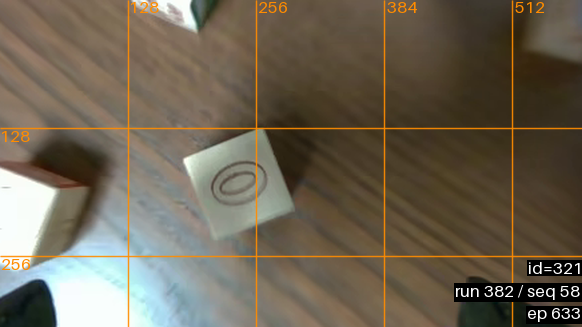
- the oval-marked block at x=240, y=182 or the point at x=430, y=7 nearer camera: oval-marked block at x=240, y=182
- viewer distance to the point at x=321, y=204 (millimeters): 178
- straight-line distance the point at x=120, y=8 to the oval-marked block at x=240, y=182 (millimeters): 91
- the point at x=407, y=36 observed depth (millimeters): 181
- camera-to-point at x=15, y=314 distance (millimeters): 77
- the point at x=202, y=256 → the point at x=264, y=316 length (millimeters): 35
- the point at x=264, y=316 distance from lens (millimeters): 175
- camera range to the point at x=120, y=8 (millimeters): 171
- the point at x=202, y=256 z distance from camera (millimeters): 173
